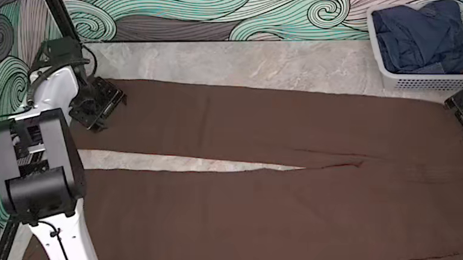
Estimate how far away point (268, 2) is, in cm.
119.3
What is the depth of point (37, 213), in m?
0.583
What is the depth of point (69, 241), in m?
0.592
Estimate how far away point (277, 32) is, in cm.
129.1
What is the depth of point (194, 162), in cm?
100.3
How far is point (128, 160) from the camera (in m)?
1.011
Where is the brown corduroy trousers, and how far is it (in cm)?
(405, 198), 92.8 cm
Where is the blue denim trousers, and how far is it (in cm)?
(430, 37), 114.8 cm
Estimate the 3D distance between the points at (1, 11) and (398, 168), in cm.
93.3
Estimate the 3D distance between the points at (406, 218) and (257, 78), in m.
0.506
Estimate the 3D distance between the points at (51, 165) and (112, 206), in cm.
39.5
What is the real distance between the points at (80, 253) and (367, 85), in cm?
79.8
